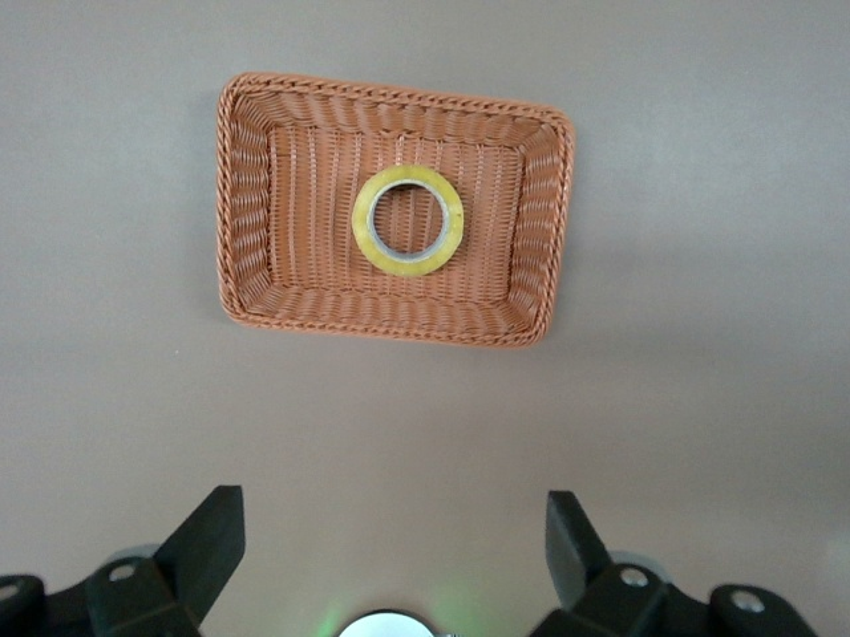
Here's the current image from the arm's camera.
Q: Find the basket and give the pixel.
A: (246, 199)
